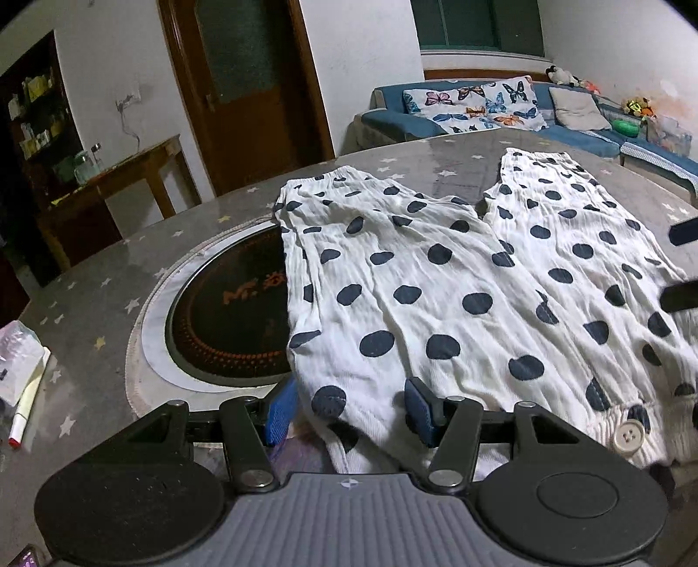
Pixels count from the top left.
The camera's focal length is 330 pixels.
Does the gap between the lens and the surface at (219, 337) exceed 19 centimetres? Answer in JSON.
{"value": true}
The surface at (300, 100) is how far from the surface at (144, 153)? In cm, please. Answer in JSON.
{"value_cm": 129.3}
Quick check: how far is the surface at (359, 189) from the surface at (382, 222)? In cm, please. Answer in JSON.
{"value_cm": 12.0}
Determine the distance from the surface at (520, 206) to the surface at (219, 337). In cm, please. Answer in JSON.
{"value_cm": 31.2}
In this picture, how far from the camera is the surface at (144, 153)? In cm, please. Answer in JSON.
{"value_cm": 109.1}
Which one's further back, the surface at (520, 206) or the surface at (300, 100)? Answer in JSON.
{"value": "surface at (300, 100)"}
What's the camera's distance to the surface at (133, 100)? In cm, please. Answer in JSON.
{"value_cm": 140.3}
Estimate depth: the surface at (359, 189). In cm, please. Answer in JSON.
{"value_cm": 39.7}
